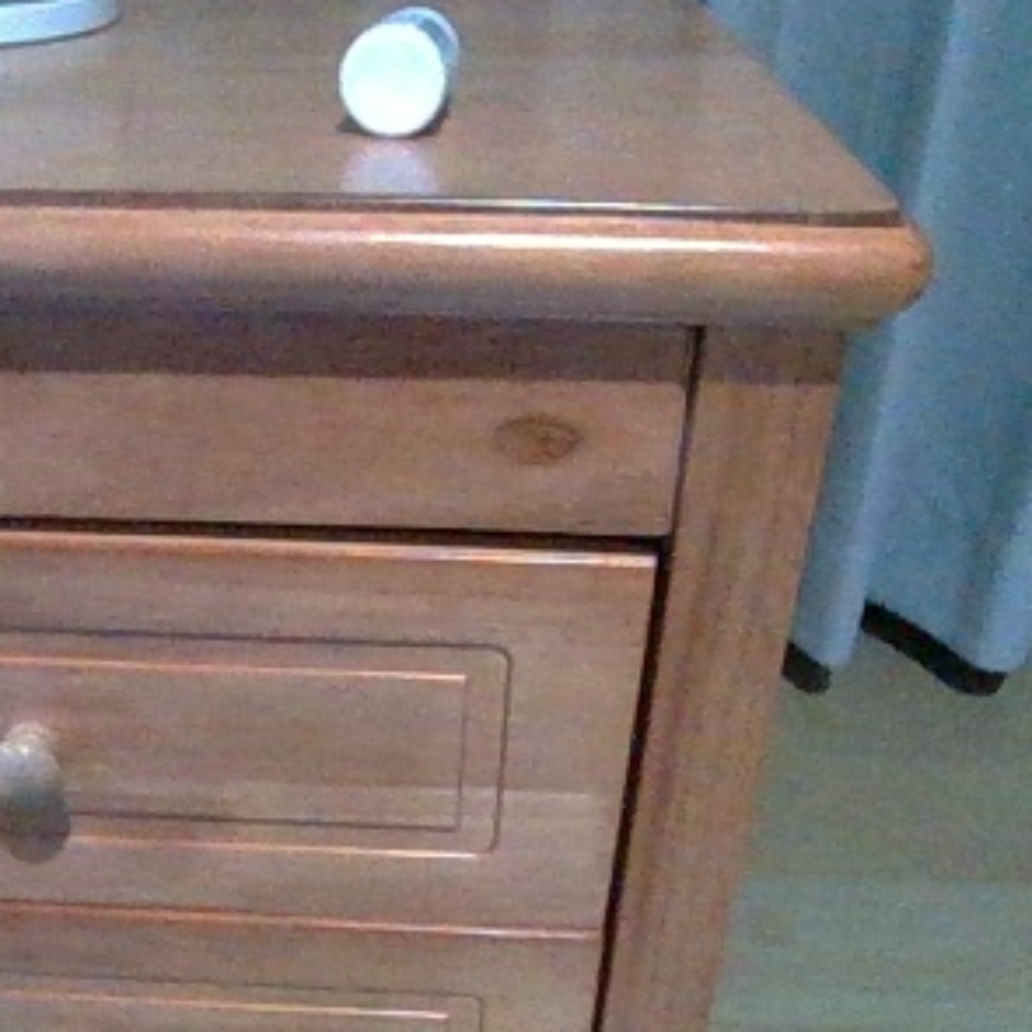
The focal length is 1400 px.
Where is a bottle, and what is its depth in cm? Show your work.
Position in the image: (400, 68)
Edge pixels: (381, 134), (412, 8)
Size in the image = sqrt((412 - 381)**2 + (134 - 8)**2) = 130 px
Physical size ~ 3.4 cm
Distance = focal length * physical size / size in the image = 1400 * 3.4 / 130 = 36.6 cm
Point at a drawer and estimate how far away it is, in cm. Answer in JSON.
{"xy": [29, 718], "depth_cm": 43.0}
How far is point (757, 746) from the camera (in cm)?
41.5
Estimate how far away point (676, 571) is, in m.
0.383
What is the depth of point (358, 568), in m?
0.392
